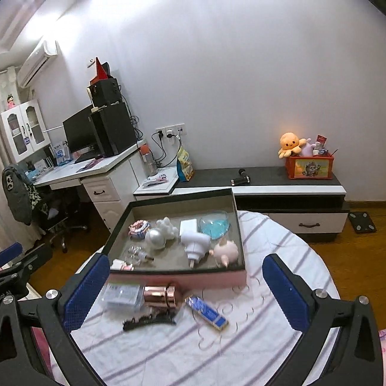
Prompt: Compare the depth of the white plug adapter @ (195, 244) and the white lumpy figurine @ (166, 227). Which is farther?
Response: the white lumpy figurine

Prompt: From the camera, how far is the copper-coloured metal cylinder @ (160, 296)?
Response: 9.7 inches

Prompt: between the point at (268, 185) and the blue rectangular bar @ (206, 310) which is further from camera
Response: the point at (268, 185)

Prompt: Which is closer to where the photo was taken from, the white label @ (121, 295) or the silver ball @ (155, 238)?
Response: the white label

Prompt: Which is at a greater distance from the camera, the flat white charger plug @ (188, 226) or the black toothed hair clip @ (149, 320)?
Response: the flat white charger plug

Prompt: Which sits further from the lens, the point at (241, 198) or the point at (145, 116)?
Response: the point at (145, 116)

